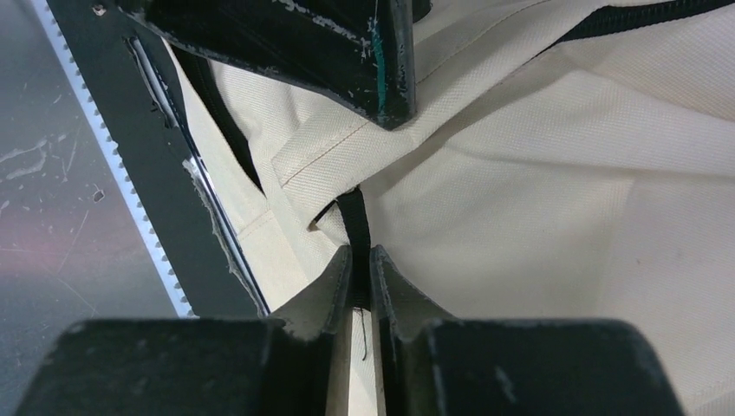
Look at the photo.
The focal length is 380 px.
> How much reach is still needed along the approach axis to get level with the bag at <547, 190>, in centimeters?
The bag at <547, 190> is 2.4 cm ahead.
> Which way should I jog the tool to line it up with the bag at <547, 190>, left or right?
That's right.
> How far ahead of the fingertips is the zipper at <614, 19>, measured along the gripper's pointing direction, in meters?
The zipper at <614, 19>: 0.062 m.
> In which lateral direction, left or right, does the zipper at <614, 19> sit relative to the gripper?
I'm going with right.
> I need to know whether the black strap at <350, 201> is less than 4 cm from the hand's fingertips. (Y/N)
Y
